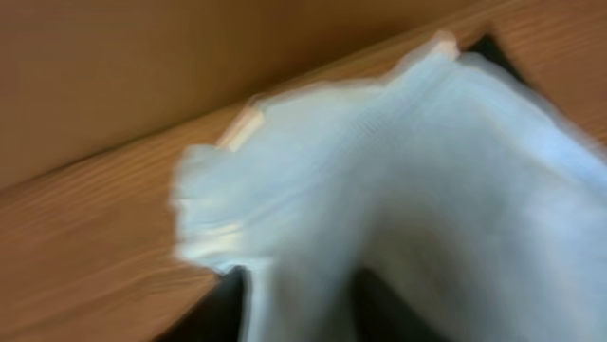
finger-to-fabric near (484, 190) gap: 189 millimeters
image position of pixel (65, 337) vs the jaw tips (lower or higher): lower
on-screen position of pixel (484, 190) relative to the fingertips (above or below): above
